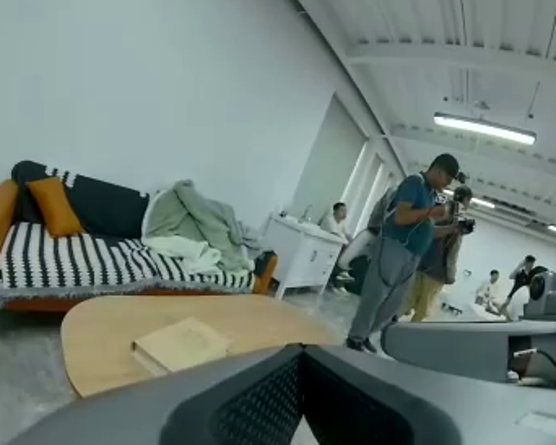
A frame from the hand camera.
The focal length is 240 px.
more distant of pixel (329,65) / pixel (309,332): Pixel (329,65).
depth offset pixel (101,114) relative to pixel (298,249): -4 feet.
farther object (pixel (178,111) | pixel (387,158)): Pixel (387,158).
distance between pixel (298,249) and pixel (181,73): 6 feet.
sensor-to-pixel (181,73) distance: 5 feet.
